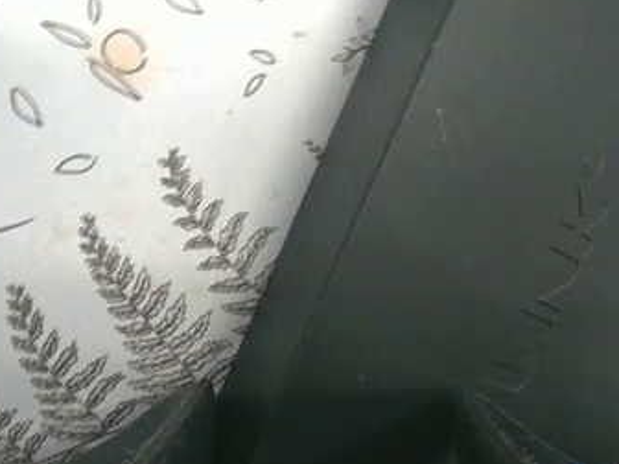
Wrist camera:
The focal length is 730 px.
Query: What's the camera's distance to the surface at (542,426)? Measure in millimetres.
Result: Approximately 158 mm
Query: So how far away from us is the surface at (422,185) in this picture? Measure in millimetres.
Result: Approximately 134 mm
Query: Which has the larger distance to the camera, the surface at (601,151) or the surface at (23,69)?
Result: The surface at (601,151)
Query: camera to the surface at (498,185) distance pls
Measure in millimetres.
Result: Approximately 141 mm
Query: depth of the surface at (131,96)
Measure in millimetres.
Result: Approximately 135 mm
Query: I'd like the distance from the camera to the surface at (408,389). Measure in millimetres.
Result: Approximately 141 mm
